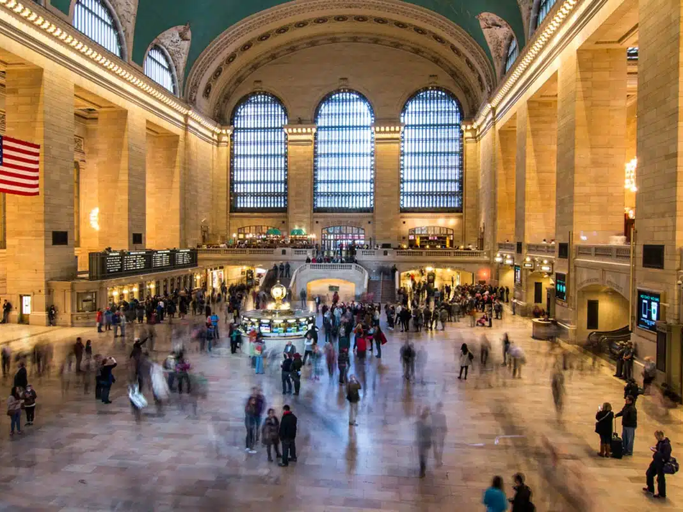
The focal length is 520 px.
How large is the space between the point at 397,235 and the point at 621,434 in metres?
33.9

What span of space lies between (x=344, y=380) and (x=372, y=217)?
103ft

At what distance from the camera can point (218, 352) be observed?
53.9ft

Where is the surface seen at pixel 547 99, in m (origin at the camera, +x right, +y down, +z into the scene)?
(9.81, -7.45, 24.96)

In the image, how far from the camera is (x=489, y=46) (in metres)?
31.8

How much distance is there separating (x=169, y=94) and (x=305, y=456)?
2900 centimetres

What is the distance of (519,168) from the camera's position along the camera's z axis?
2620cm

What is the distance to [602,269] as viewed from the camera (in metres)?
16.5

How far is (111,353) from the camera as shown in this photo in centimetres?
1585

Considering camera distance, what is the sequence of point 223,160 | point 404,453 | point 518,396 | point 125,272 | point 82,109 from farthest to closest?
1. point 223,160
2. point 82,109
3. point 125,272
4. point 518,396
5. point 404,453

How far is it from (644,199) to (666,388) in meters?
4.90

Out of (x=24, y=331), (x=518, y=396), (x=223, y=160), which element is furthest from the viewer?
(x=223, y=160)

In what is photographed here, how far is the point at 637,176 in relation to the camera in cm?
1445

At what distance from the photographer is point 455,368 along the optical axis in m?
14.5

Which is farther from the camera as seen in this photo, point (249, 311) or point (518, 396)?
point (249, 311)

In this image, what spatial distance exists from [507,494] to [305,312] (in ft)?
38.4

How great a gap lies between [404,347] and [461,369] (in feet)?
5.19

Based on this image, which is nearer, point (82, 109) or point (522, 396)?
point (522, 396)

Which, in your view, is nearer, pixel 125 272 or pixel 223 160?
pixel 125 272

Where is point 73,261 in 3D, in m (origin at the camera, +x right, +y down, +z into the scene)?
(-11.78, 0.24, 22.70)

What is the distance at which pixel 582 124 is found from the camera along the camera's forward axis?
62.1 feet

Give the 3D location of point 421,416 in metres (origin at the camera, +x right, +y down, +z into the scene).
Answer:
(1.31, 2.64, 8.56)

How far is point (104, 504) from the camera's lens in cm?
690
